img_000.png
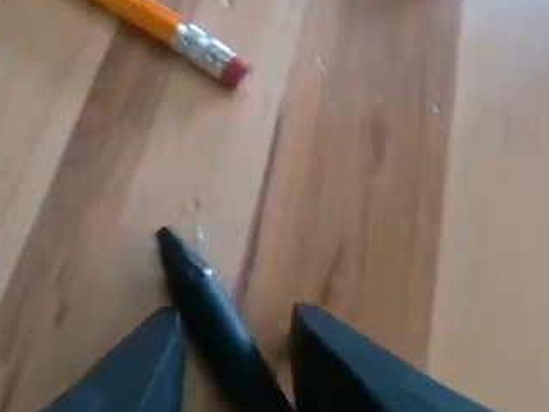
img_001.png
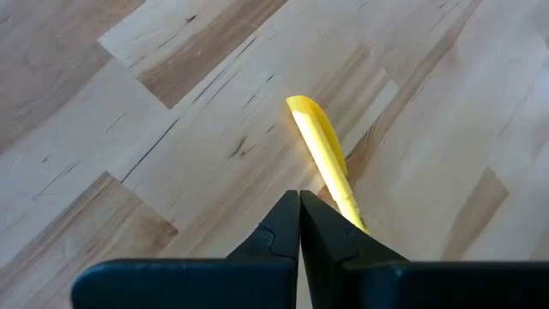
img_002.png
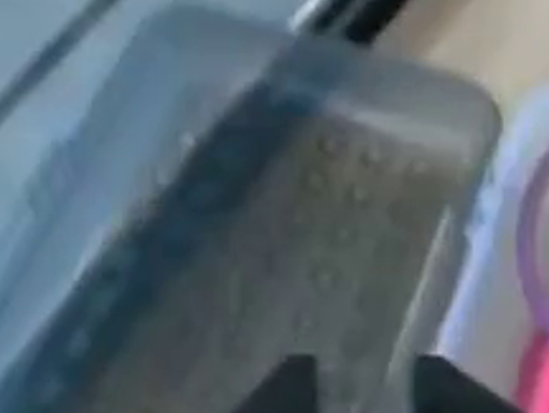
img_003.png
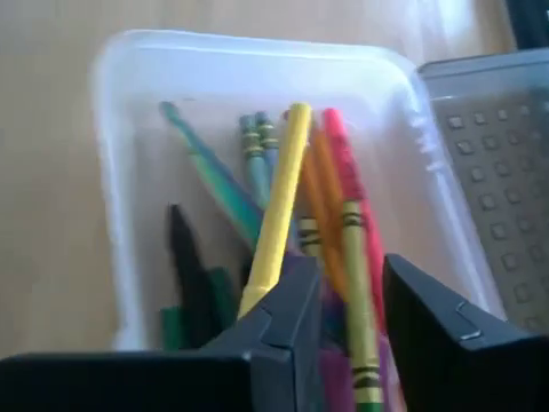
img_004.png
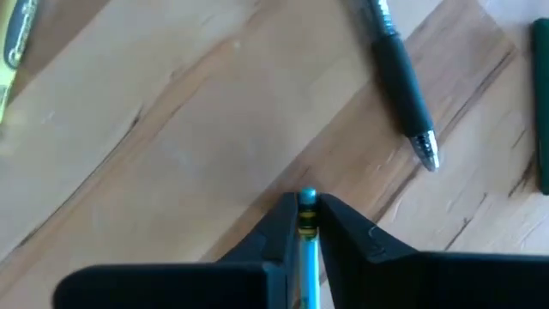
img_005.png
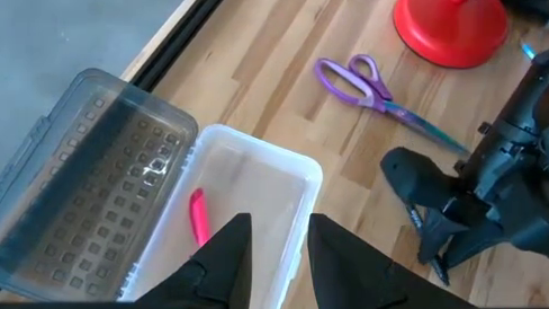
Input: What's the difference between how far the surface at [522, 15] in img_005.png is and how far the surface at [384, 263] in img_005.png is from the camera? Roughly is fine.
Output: 49 centimetres
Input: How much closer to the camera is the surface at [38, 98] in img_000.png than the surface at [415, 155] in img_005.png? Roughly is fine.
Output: 25 centimetres
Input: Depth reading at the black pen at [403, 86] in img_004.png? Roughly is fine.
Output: 9 centimetres
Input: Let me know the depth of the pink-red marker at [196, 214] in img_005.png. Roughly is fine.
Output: 37 centimetres
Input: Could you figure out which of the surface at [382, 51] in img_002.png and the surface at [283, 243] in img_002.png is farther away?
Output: the surface at [382, 51] in img_002.png
